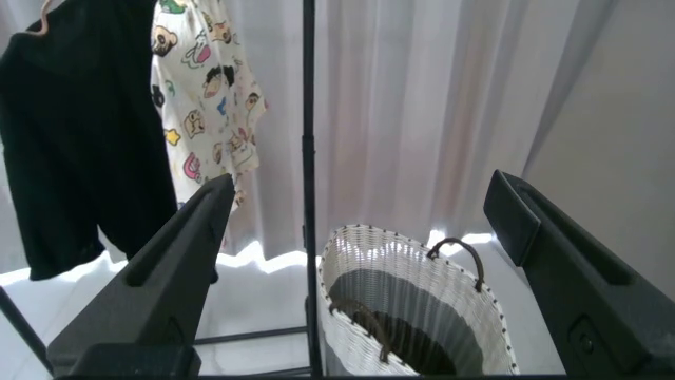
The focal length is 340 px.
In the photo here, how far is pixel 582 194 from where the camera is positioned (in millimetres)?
1122

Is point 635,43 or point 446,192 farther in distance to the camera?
point 446,192

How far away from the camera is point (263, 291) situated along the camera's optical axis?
48.91 inches

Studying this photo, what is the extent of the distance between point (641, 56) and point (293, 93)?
40.12 inches

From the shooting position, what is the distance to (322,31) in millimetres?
1025

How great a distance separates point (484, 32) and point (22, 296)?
176.0 centimetres

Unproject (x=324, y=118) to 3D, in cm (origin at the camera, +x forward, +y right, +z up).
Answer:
(121.5, -3.5, 25.1)

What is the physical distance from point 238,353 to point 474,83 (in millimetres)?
1170

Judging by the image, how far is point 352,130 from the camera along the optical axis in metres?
1.248

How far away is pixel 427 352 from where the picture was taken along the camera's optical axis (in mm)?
839

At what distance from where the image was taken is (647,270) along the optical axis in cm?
91.8

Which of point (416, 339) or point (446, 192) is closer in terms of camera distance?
point (416, 339)

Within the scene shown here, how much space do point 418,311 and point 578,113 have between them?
2.875 feet

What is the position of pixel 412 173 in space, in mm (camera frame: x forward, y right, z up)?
(1390, 321, 64)

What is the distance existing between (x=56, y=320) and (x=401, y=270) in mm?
1114

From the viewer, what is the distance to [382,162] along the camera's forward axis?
134.2 centimetres

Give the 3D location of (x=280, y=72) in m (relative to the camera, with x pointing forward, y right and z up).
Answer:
(1.100, -0.174, 0.377)

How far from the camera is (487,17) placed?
1.035 metres

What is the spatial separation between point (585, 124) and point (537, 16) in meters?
0.383

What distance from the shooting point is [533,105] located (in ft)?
4.039

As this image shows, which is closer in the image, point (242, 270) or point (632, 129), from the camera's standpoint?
point (632, 129)
